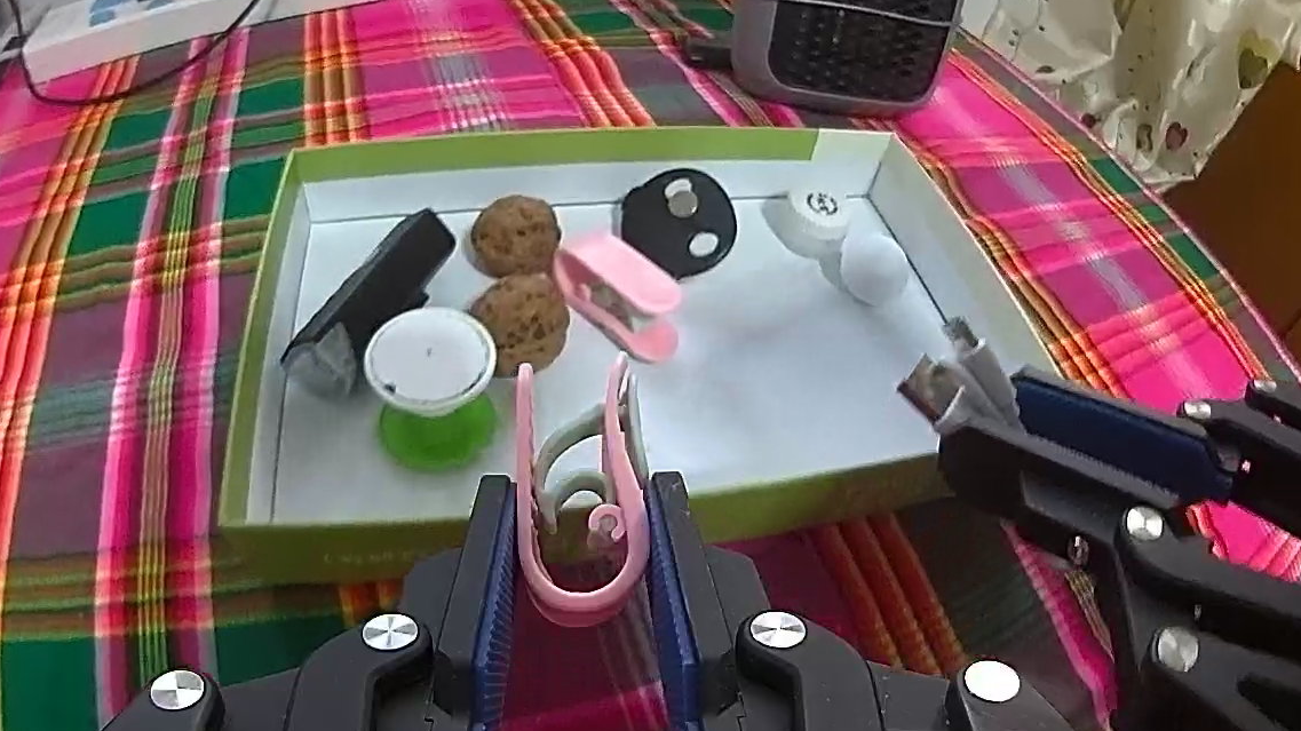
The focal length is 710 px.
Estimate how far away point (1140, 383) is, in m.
0.233
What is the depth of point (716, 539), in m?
0.180
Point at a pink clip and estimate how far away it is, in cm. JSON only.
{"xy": [608, 284], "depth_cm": 21.5}
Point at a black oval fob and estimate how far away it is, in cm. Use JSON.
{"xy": [677, 216], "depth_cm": 23.7}
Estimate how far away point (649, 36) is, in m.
0.382
